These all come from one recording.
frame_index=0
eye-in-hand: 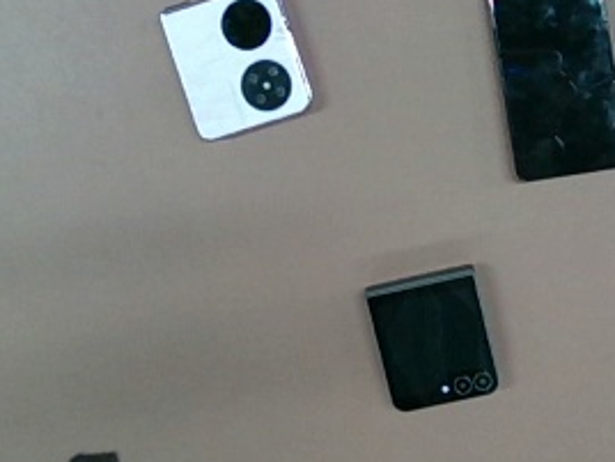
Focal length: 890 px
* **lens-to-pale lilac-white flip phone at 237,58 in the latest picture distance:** 57 cm
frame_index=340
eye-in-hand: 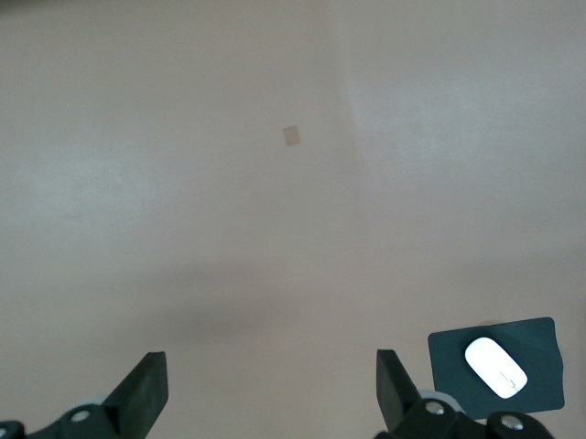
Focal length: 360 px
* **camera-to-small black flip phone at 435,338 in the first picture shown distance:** 58 cm
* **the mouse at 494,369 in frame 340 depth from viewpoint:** 56 cm
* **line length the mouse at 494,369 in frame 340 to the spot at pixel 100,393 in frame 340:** 67 cm
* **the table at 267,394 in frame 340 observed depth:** 61 cm
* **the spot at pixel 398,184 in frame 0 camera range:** 58 cm
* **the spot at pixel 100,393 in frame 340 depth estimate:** 62 cm
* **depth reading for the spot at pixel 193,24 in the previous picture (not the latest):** 57 cm
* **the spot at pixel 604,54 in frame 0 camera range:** 53 cm
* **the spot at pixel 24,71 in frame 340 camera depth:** 57 cm
